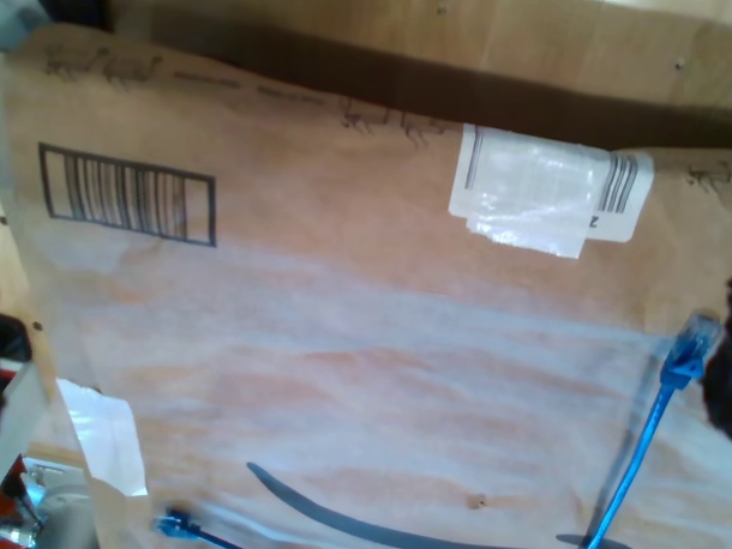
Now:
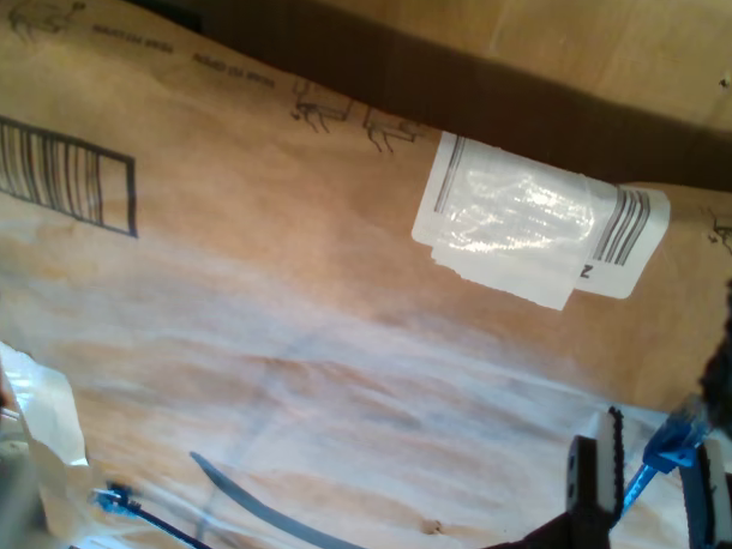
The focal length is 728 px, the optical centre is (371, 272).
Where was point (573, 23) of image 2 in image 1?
[549, 33]
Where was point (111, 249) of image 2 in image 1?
[189, 263]
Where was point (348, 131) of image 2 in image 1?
[389, 131]
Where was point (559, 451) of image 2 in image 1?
[585, 400]
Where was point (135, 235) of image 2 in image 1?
[214, 245]
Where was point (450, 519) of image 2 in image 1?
[493, 490]
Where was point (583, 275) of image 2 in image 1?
[592, 225]
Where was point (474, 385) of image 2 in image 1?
[507, 345]
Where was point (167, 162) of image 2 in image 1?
[242, 176]
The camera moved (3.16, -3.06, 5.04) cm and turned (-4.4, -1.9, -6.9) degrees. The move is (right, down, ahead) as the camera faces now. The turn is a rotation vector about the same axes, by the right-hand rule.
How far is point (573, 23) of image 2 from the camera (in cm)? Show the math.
In image 1: (549, 33)
Lens distortion: small
Without the rotation = (549, 33) rotated by (4.4, 1.9, 6.9) degrees = (612, -7)
Disparity in x = 612 - 573 = 39 px
Pixels from centre = 612 - 371 = 241 px
Depth = (focal length * move right - pixels from centre * move ahead) / disparity = (728 * 3.16 - 241 * 5.04) / 39 = (2300.48 - 1214.64) / 39 = 1085.84 / 39 = 27.8 cm
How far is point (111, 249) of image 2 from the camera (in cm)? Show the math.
In image 1: (189, 263)
Lens distortion: small
Without the rotation = (189, 263) rotated by (4.4, 1.9, 6.9) degrees = (219, 187)
Disparity in x = 219 - 111 = 108 px
Pixels from centre = 219 - 371 = -152 px
Depth = (focal length * move right - pixels from centre * move ahead) / disparity = (728 * 3.16 - (-152) * 5.04) / 108 = (2300.48 - (-766.08)) / 108 = 3066.56 / 108 = 28.4 cm
